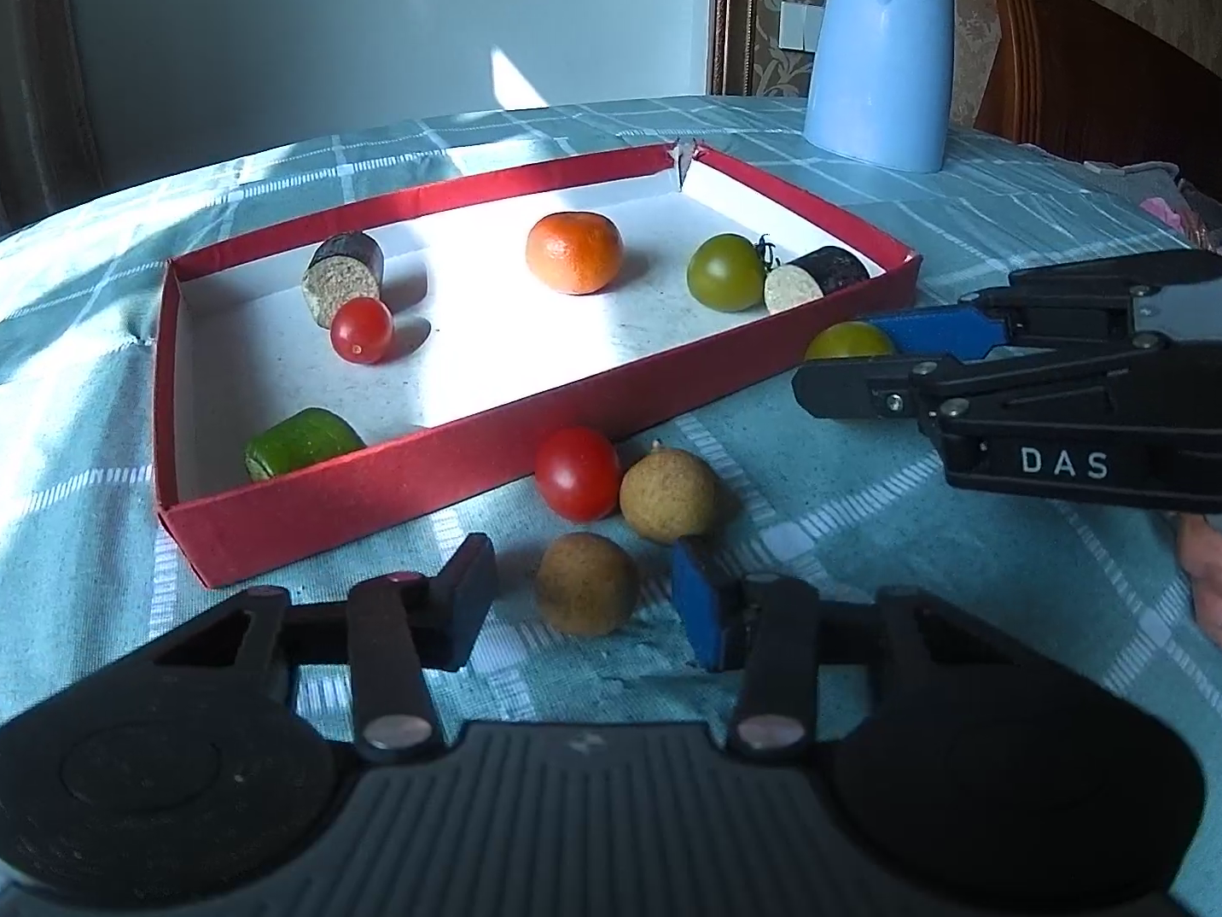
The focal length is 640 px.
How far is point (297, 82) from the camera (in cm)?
97.5
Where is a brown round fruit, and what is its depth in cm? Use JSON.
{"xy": [587, 582], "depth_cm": 14.2}
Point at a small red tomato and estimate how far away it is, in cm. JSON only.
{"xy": [360, 329], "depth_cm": 22.6}
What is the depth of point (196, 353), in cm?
24.8
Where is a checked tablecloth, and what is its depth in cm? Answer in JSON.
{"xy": [49, 521], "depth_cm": 16.5}
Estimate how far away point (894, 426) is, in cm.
21.6
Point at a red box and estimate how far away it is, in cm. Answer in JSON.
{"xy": [365, 511], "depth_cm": 16.6}
